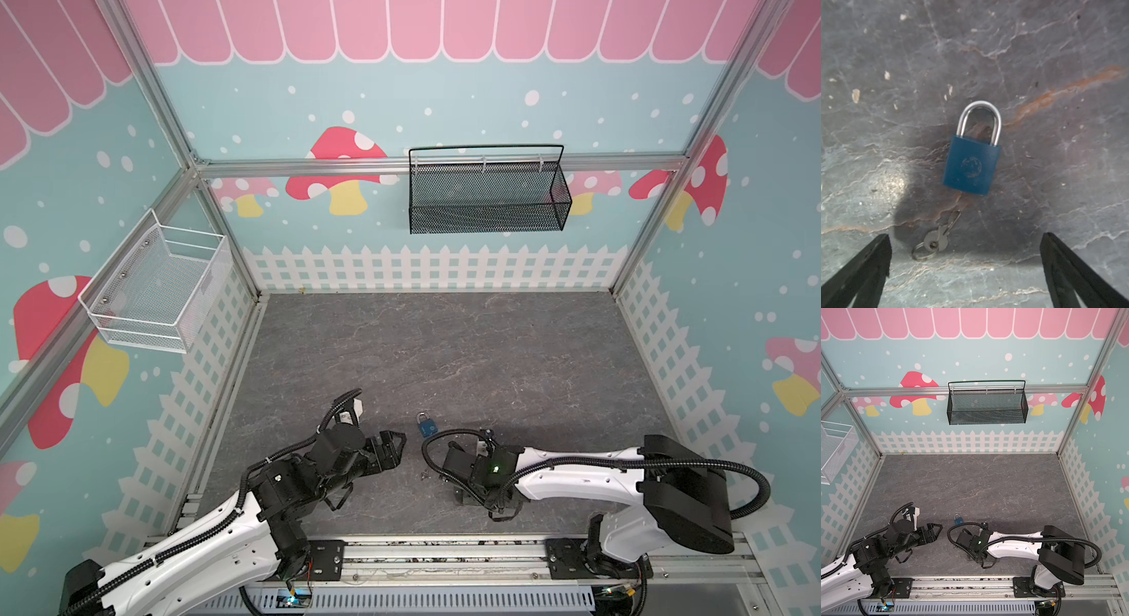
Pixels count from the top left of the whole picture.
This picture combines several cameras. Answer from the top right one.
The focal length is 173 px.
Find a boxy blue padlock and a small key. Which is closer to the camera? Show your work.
Boxy blue padlock: at (972, 165), depth ≈ 8.3 cm
Small key: at (938, 240), depth ≈ 10.5 cm
Compare the depths: 8.3 < 10.5
Closer to the camera: boxy blue padlock
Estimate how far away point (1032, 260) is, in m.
0.11
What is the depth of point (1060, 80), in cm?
8.4
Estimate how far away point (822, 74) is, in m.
0.09
